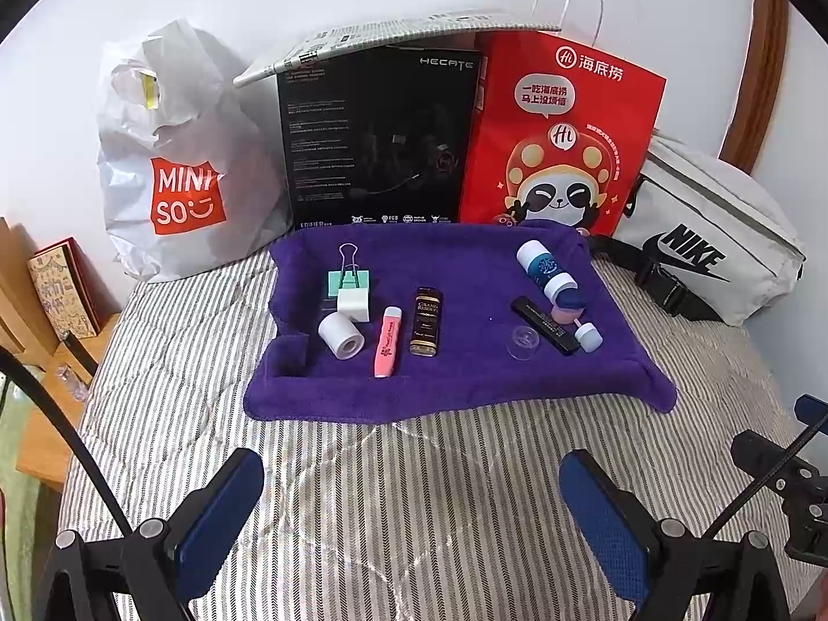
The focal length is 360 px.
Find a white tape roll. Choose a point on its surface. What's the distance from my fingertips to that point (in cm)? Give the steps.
Where the fingertips would meet: at (410, 442), depth ≈ 13.1 cm
White tape roll: at (340, 334), depth ≈ 29.3 cm
Ahead = object depth − fingertip depth = 29.3 − 13.1 = 16.2 cm
Right of the fingertips ≈ -5.9 cm
Down from the fingertips ≈ -4.7 cm
Distance = √(ahead² + right² + down²) = √(16.2² + (-5.9)² + (-4.7)²) = 17.9 cm
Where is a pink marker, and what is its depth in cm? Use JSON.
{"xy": [386, 342], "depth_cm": 30.7}
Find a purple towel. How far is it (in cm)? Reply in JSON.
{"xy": [464, 377], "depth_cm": 26.5}
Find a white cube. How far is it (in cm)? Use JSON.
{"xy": [354, 302], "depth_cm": 31.7}
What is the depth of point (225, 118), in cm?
25.1
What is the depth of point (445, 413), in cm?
28.6
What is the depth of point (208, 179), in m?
0.271
